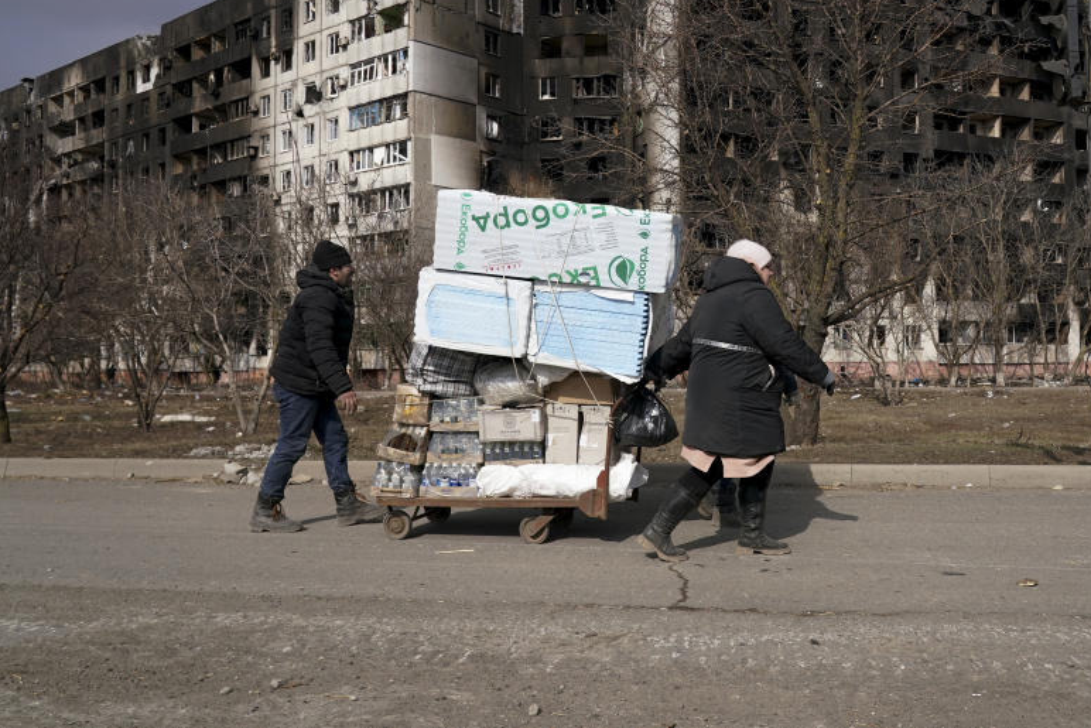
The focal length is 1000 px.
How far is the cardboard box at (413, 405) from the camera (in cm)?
714.5
